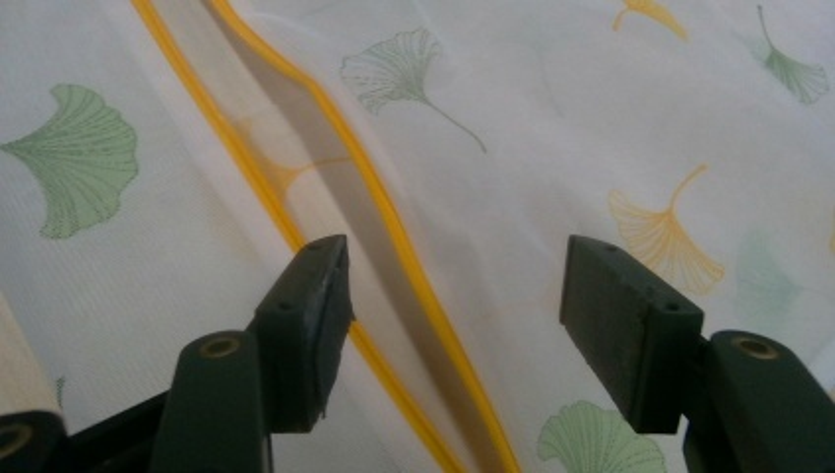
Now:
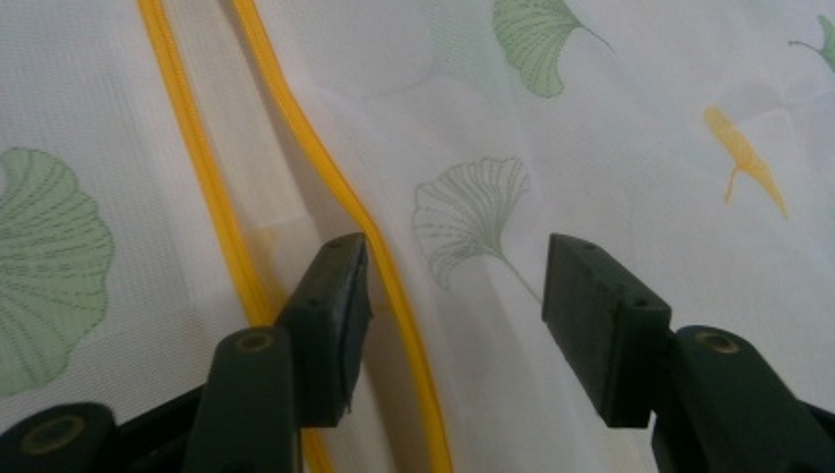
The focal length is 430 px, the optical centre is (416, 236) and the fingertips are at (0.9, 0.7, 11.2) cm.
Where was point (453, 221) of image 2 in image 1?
[377, 74]
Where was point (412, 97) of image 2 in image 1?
[335, 4]
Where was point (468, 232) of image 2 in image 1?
[391, 81]
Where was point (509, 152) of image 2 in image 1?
[416, 25]
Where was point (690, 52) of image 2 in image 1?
out of view
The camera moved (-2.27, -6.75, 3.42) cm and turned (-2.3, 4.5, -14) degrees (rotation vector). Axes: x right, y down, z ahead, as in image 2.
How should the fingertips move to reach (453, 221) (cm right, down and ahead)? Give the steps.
Same point in image 1: (377, 74)
Lens distortion: small
Without the rotation = (377, 74) rotated by (2.3, -4.5, 14) degrees = (386, 44)
Parallax in y = 44 - 221 = -177 px
Pixels from centre = 44 - 236 = -192 px
Depth = (focal length * move down - pixels from centre * move ahead) / parallax = (430 * (-6.75) - (-192) * 3.42) / (-177) = (-2902.5 - (-656.64)) / (-177) = -2245.86 / (-177) = 12.7 cm
Right of the camera = (x - centre x) * depth / focal length = (453 - 416) * 12.7 / 430 = 1.1 cm
Down from the camera = (y - centre y) * depth / focal length = (221 - 236) * 12.7 / 430 = -0.4 cm
From the fingertips = (right, down, depth) - fingertips = (1.1, -0.4, 12.7) - (0.9, 0.7, 11.2) = (0.2, -1.1, 1.5) cm
Between the fingers? no
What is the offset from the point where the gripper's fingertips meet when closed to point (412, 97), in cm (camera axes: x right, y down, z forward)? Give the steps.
Same point in image 1: (335, 4)
Lens distortion: small
Without the rotation = (335, 4) rotated by (2.3, -4.5, 14) degrees = (361, -39)
Parallax in y = -39 - 97 = -136 px
Pixels from centre = -39 - 236 = -275 px
Depth = (focal length * move down - pixels from centre * move ahead) / parallax = (430 * (-6.75) - (-275) * 3.42) / (-136) = (-2902.5 - (-940.5)) / (-136) = -1962 / (-136) = 14.4 cm
Right of the camera = (x - centre x) * depth / focal length = (412 - 416) * 14.4 / 430 = -0.1 cm
Down from the camera = (y - centre y) * depth / focal length = (97 - 236) * 14.4 / 430 = -4.7 cm
From the fingertips = (right, down, depth) - fingertips = (-0.1, -4.7, 14.4) - (0.9, 0.7, 11.2) = (-1.0, -5.4, 3.2) cm
Between the fingers? no
